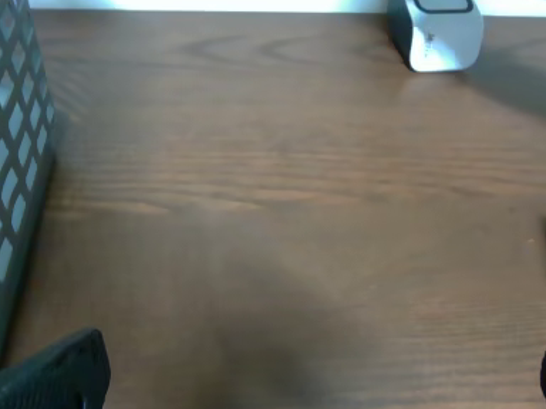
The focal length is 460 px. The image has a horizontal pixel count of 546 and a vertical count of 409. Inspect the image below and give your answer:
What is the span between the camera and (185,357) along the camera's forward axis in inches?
11.67

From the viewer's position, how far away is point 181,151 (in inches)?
16.44

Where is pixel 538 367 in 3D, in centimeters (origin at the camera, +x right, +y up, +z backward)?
(17.7, -10.9, -29.1)

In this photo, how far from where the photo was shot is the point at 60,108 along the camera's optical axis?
1.480 feet

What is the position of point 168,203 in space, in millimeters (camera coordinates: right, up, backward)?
(-81, 1, -378)

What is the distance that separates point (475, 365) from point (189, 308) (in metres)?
0.19

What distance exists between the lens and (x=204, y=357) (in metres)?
0.30

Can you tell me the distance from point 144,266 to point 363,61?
1.105 feet

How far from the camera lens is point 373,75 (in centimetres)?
50.1

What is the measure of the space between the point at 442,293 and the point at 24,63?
0.33 meters

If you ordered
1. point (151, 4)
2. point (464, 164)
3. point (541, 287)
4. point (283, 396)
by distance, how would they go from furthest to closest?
point (151, 4)
point (464, 164)
point (541, 287)
point (283, 396)

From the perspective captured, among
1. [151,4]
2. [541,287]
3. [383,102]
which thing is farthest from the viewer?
[151,4]

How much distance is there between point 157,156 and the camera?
0.41 m

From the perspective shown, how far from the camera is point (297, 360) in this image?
29.6 cm

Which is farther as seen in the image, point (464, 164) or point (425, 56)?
point (425, 56)

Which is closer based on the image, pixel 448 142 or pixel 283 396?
pixel 283 396

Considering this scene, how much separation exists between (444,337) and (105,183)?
0.937 feet

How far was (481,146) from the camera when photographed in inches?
16.93

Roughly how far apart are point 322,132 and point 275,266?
0.16 metres

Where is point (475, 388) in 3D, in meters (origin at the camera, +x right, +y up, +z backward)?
(0.129, -0.117, -0.283)

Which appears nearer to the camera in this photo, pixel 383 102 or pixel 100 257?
pixel 100 257

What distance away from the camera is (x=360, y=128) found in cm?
44.3

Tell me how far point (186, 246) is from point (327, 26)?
0.36m
